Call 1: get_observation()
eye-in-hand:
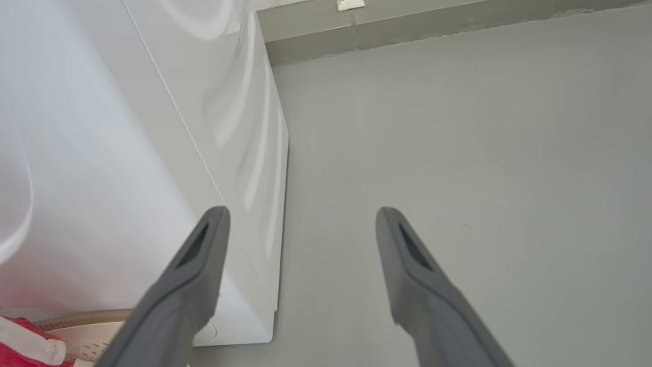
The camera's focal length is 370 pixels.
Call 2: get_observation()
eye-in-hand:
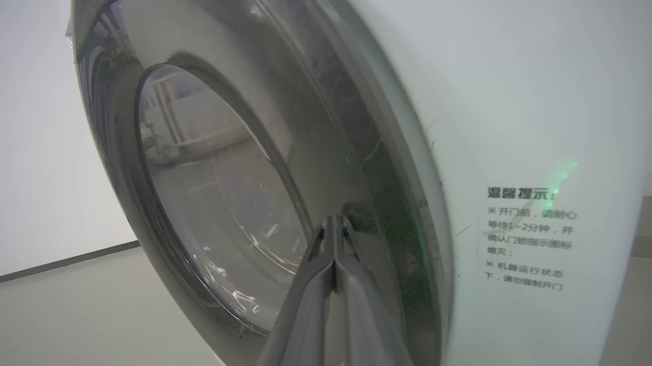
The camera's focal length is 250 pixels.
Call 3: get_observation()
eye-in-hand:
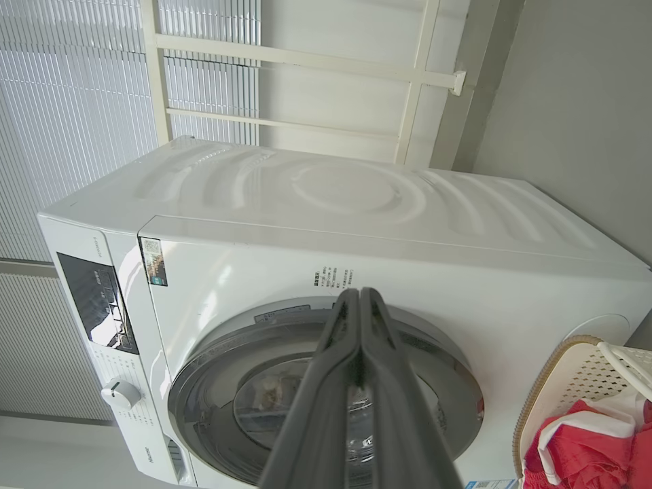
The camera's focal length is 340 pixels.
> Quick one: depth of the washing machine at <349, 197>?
0.539m.
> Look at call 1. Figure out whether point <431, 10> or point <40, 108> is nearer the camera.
Point <40, 108>.
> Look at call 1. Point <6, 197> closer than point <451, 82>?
Yep.
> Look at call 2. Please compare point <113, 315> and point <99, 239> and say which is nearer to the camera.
Point <113, 315>.
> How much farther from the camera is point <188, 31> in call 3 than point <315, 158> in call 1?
0.389m.
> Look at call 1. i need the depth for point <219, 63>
0.363m.
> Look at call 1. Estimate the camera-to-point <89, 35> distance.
0.174m.
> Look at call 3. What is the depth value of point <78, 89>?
1.193m.
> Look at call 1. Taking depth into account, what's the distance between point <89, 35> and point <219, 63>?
0.196m.
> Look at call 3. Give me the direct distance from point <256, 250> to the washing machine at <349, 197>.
0.203m.
